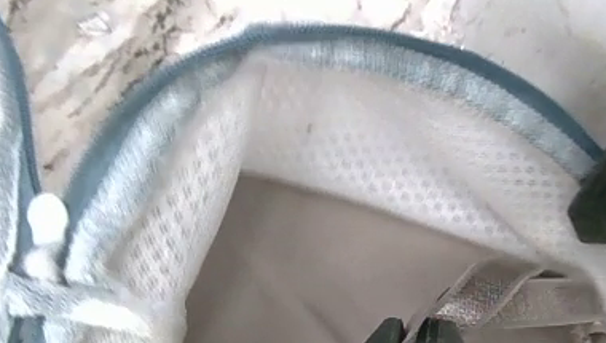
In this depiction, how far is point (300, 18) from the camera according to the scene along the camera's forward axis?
0.844 ft

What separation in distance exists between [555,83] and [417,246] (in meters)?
0.078

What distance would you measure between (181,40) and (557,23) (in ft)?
0.441

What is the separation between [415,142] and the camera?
0.670ft

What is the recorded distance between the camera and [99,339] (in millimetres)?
195

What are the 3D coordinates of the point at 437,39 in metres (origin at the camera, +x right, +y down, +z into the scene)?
(0.049, -0.047, 0.250)

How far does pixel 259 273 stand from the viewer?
251 millimetres

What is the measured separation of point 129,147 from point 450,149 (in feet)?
0.286

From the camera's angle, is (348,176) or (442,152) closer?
(442,152)

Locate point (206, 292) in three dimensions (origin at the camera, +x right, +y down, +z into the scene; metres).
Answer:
(-0.033, 0.043, 0.252)

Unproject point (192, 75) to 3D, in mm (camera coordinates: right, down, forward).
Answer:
(-29, -25, 202)

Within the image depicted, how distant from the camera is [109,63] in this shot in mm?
266

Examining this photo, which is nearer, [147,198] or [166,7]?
[147,198]

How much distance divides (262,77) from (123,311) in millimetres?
74

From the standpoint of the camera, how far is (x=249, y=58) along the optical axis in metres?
0.201

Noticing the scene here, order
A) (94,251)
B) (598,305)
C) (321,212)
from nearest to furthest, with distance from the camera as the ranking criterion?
(94,251), (598,305), (321,212)

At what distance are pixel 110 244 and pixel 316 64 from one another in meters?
0.073

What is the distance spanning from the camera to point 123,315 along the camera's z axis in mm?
193

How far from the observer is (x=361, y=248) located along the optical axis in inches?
9.64

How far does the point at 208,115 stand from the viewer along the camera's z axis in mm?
203

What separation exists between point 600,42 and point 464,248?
0.297 ft

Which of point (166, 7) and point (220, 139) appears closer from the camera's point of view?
point (220, 139)

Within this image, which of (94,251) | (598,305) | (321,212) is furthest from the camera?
(321,212)
